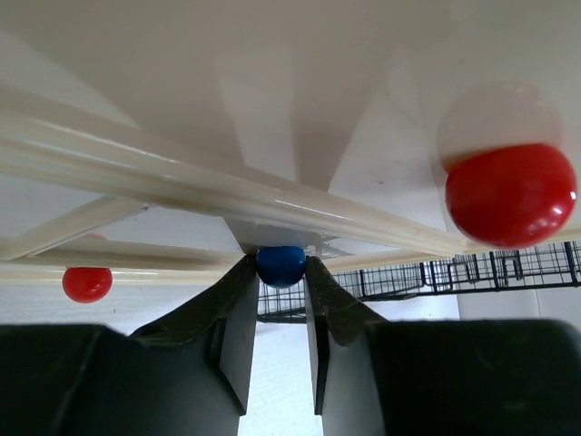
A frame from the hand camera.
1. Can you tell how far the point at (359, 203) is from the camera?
9.6 centimetres or so.
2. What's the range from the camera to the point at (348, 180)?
I'd estimate 8.0 centimetres.
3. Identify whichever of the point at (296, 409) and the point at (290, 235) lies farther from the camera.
The point at (296, 409) is farther.
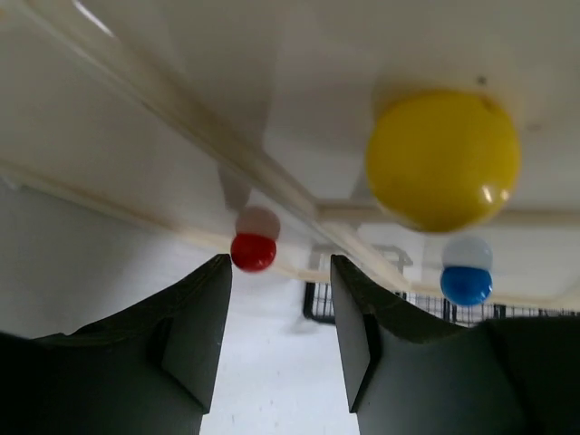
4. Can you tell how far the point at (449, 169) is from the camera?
4.1 centimetres or so.
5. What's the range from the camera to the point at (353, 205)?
I'd estimate 8.8 centimetres.
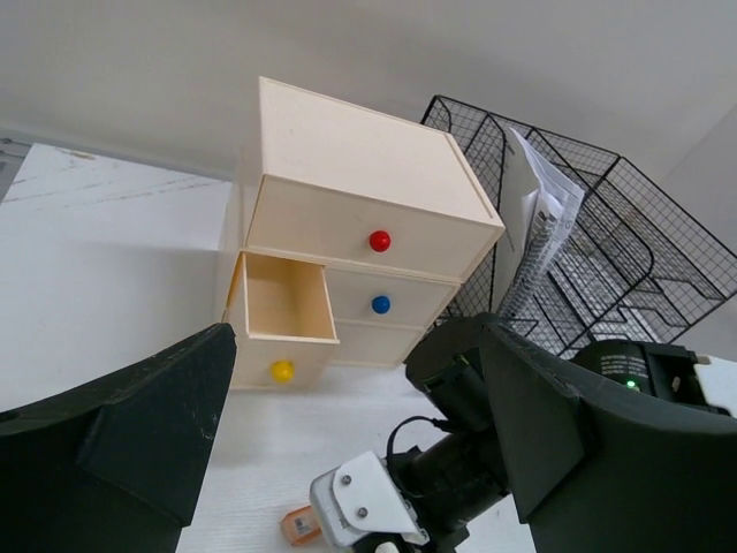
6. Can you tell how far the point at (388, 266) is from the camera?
43.2 centimetres or so.
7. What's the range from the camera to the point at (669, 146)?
I'd estimate 86.6 centimetres.
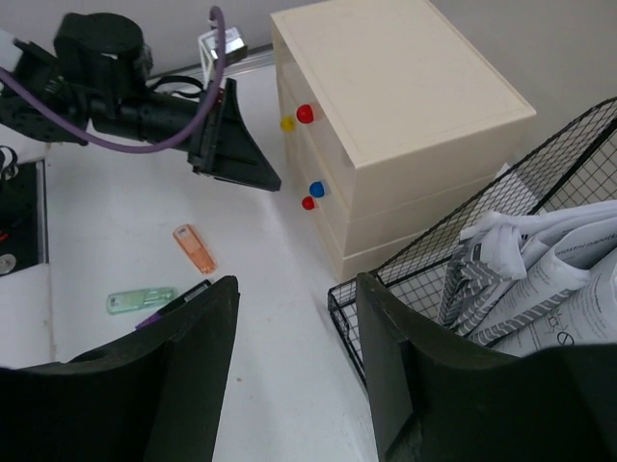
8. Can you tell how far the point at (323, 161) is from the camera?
39.0 centimetres or so.
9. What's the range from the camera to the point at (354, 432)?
I'd estimate 41.7 centimetres.
